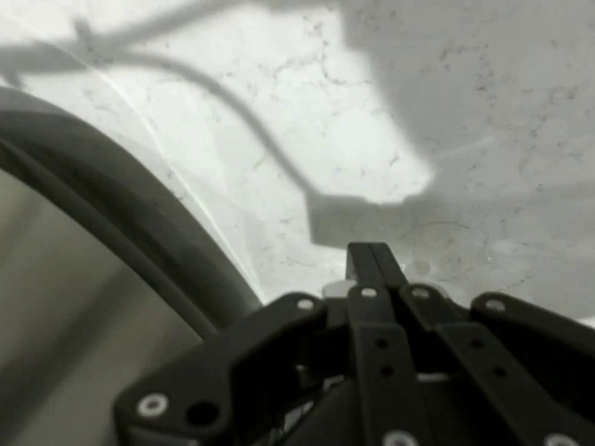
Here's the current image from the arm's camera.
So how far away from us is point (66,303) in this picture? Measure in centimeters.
14.1 centimeters
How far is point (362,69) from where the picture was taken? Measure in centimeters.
14.7 centimeters
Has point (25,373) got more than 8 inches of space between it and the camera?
no
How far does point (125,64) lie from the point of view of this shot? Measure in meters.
0.155 meters
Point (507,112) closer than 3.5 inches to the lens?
no
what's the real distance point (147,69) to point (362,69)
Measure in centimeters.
7.4 centimeters
